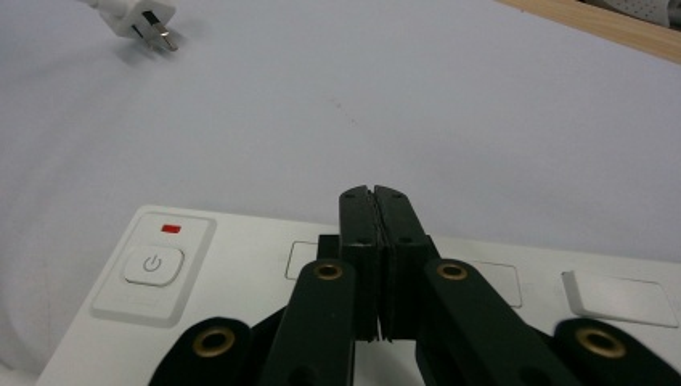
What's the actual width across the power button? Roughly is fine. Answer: roughly 18 mm
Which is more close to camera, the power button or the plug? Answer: the power button
